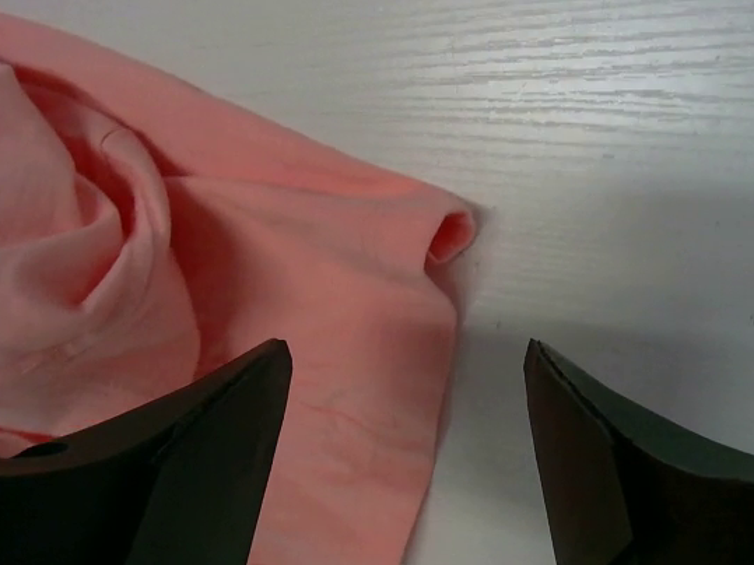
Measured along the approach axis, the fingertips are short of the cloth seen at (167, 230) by 2.5 in.
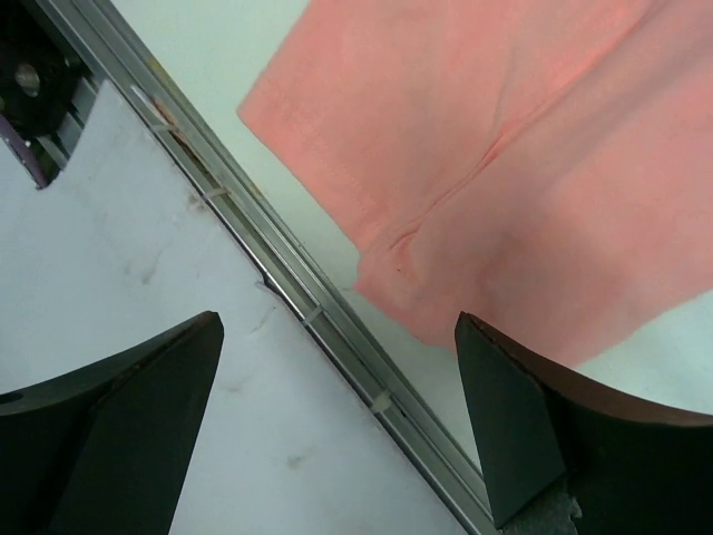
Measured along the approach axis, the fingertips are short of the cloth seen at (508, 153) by 3.0 in.
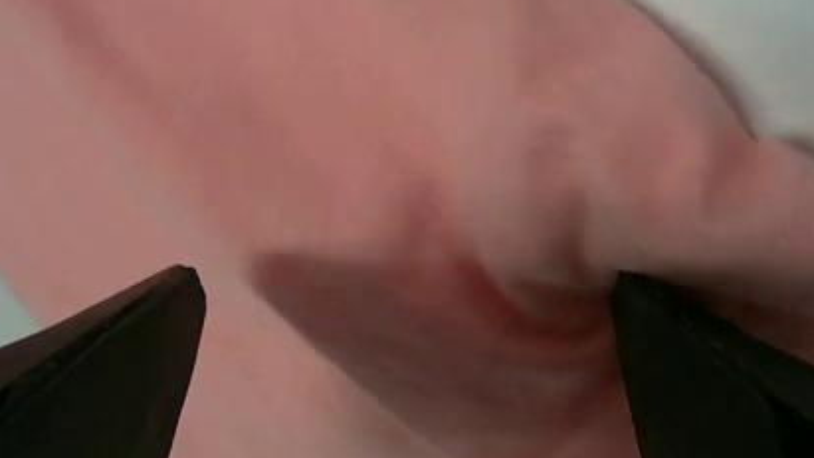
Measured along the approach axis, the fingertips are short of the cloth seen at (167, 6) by 2.9 in.
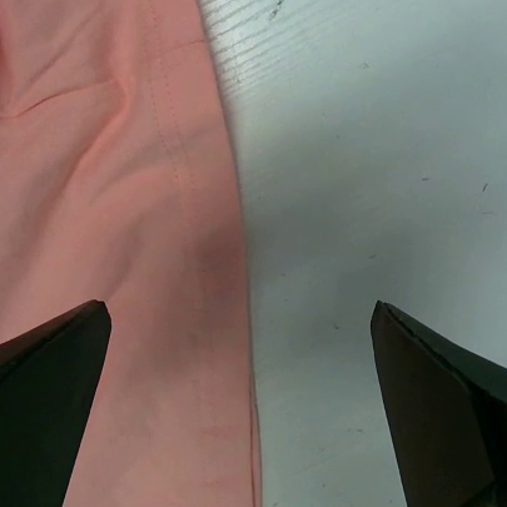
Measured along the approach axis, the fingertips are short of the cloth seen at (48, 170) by 2.8 in.
